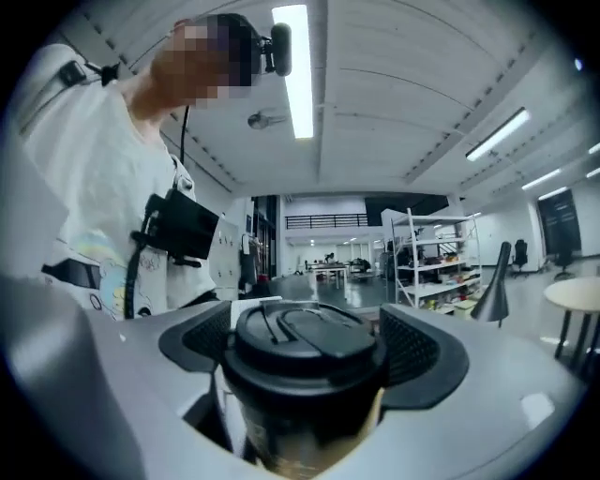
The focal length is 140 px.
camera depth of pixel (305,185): 106 inches.
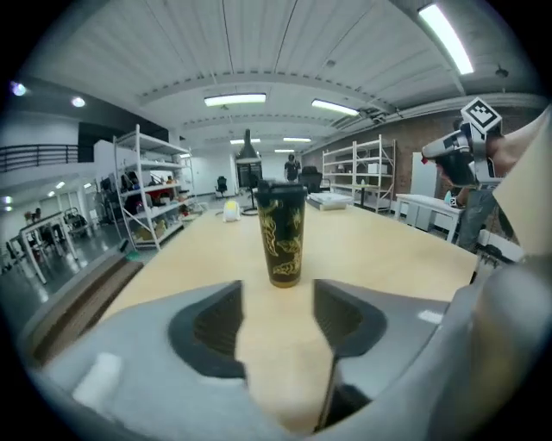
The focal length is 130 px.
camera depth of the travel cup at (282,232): 8 inches.
